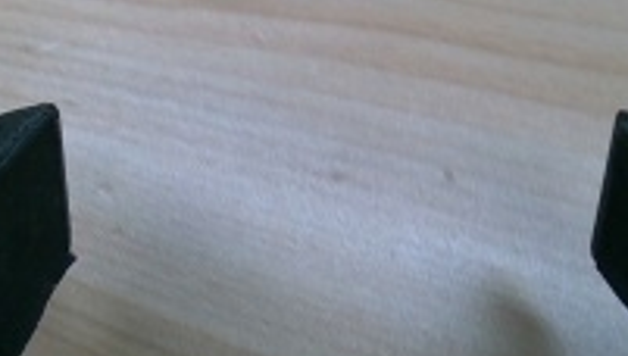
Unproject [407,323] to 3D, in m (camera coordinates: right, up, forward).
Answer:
(0.015, -0.023, 0.114)

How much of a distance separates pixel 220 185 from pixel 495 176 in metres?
0.050

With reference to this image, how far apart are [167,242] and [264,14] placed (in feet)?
0.174

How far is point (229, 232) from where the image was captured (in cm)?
12.0

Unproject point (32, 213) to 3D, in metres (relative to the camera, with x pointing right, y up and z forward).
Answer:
(-0.035, -0.004, 0.083)

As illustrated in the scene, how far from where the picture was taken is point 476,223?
12.3 centimetres

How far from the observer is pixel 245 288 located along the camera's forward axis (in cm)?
11.5

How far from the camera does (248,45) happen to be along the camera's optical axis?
0.137 metres

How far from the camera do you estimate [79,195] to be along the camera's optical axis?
0.121 metres

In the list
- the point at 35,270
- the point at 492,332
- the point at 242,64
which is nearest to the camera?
the point at 35,270

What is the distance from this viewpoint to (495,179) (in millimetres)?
127

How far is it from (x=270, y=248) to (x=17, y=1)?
0.078 m

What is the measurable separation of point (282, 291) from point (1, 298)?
50 mm

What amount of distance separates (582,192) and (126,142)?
84mm

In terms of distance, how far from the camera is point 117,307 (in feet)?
0.371

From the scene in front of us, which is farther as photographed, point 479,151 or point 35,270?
point 479,151

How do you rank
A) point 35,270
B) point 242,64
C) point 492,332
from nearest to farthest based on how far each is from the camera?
point 35,270 → point 492,332 → point 242,64

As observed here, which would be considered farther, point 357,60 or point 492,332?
point 357,60

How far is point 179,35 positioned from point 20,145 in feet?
0.207

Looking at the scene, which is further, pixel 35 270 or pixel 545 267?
pixel 545 267

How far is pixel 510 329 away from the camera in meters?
0.115

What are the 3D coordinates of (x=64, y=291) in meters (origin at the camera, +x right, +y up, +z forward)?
(-0.042, -0.019, 0.113)

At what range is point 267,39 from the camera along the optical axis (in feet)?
0.454
